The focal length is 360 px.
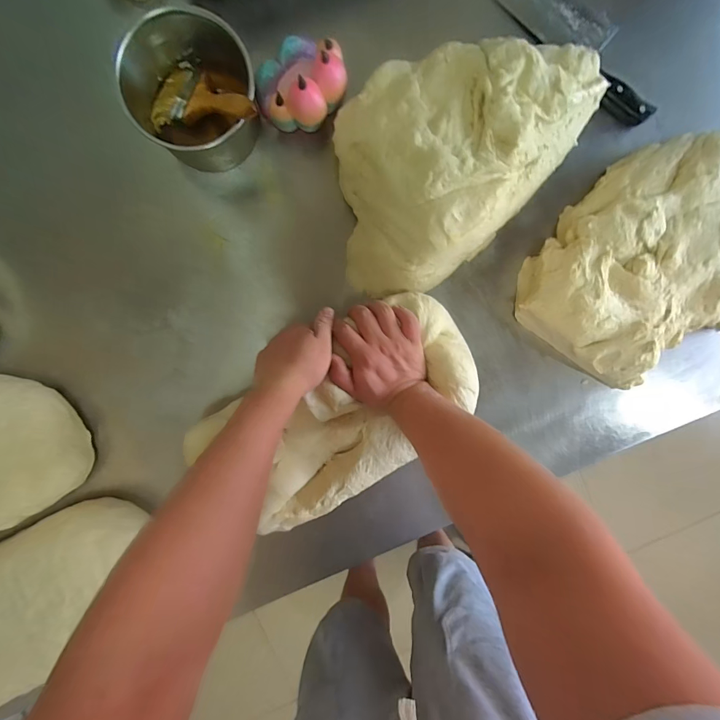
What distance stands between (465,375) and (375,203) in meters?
0.26

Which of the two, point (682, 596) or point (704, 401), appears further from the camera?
point (682, 596)

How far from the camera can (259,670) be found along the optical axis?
1.68 metres

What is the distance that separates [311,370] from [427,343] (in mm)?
163

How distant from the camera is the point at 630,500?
70.11 inches

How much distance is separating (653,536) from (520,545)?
2.12 m

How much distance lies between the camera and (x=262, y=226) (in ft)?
1.83

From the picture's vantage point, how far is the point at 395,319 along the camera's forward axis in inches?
18.36

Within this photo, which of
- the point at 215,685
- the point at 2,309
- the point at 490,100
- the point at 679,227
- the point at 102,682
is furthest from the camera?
the point at 215,685

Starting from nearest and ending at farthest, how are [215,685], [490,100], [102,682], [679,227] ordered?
[102,682] → [490,100] → [679,227] → [215,685]

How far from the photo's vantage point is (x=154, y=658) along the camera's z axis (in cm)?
23.1

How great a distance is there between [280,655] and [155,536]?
1.97m

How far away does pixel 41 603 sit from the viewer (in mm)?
467

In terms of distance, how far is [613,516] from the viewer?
5.994 feet

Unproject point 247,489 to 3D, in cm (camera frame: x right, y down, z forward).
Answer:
(-10.2, 11.8, 32.8)

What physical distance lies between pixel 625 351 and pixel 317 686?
0.75 metres

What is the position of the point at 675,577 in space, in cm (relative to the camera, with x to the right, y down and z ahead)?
(150.2, 103.4, 172.5)

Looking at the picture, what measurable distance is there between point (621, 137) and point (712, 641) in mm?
2328

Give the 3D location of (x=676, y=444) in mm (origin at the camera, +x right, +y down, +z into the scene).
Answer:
(1410, 377, 1617)

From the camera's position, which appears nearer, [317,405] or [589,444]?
[317,405]

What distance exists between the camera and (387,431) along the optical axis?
0.50m

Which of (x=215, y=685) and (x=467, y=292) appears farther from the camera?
(x=215, y=685)

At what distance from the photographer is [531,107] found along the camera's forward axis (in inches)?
16.67
